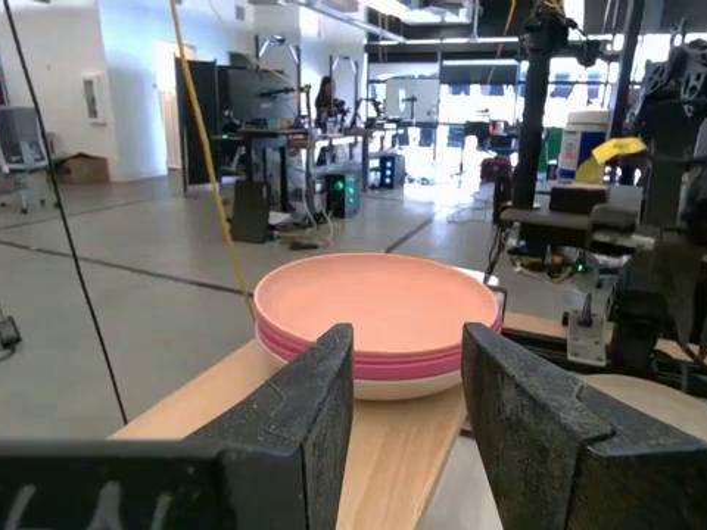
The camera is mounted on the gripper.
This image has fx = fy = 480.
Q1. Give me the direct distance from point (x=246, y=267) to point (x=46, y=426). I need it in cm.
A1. Somewhere around 183 centimeters.

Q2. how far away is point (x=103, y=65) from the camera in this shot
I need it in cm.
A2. It's about 536 centimeters away.

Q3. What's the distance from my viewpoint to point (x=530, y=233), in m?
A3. Around 1.02 meters.

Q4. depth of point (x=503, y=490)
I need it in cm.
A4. 8 centimeters from the camera.

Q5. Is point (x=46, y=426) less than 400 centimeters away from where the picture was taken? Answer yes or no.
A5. Yes.

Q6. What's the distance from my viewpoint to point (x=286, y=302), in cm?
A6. 40 centimeters.

